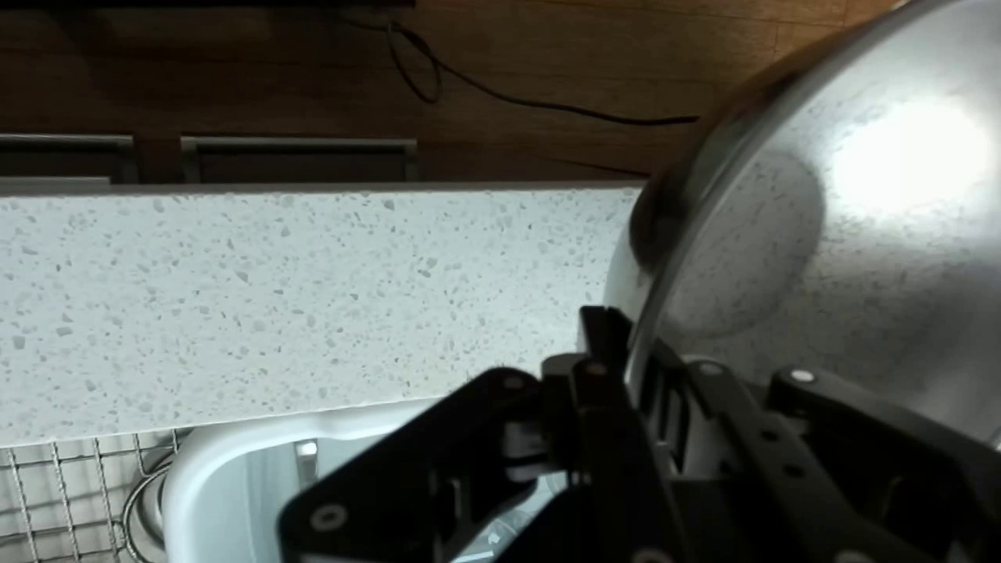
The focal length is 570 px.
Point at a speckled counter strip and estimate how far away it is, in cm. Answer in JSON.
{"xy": [312, 312], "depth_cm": 24.5}
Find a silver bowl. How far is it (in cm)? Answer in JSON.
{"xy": [861, 259], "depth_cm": 21.1}
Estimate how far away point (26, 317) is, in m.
0.21
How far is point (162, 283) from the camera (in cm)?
22.5
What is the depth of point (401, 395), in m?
0.27
